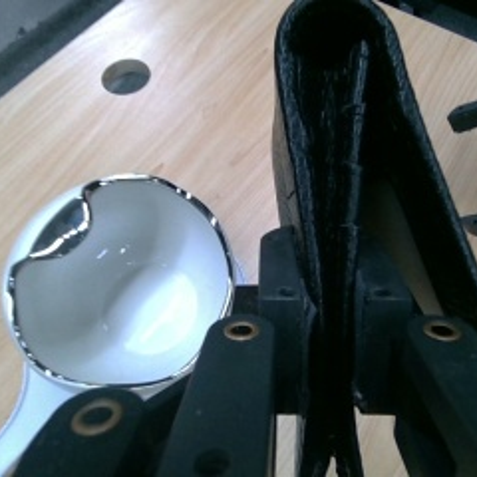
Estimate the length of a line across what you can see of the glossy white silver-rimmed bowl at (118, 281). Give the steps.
True span ≈ 12.5 cm
Edges: (4, 282), (233, 282)
Span in the image = 233 - 4 = 229 px
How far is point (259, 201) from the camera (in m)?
0.375
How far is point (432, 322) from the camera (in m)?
0.073
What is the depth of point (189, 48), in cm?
45.5
